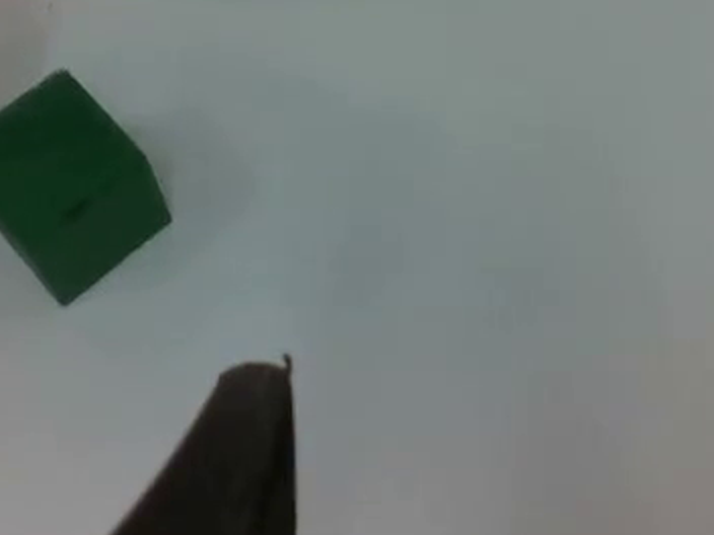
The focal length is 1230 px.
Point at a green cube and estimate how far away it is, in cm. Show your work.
Location: (53, 171)
Endpoints: (4, 110), (123, 256)
Span in pixels = sqrt((123 - 4)^2 + (256 - 110)^2) = 188 px
Physical span ≈ 6.4 cm
Depth = focal length * physical span / span in pixels = 1230 * 6.4 / 188 = 41.9 cm
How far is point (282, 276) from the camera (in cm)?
43.1
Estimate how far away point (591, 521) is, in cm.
38.5
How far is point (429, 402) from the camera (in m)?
0.41
